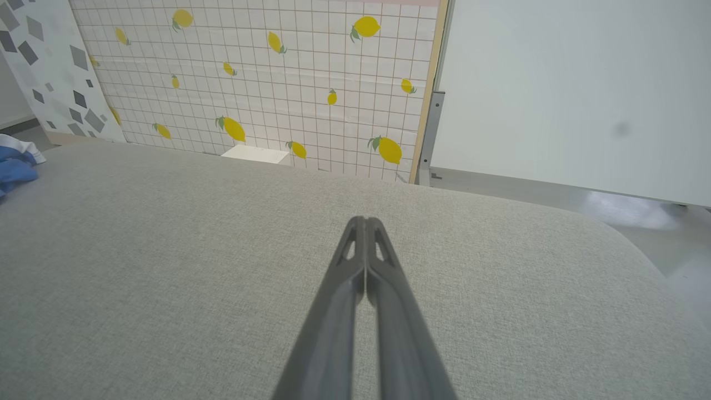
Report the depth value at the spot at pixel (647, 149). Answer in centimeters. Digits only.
90.0
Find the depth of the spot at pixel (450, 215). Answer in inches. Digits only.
15.0
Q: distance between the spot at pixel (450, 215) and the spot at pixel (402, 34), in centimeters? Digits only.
59.5
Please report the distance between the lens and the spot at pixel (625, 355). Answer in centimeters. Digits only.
22.4
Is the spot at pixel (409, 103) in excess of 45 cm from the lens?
Yes
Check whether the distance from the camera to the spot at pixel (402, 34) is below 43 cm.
No
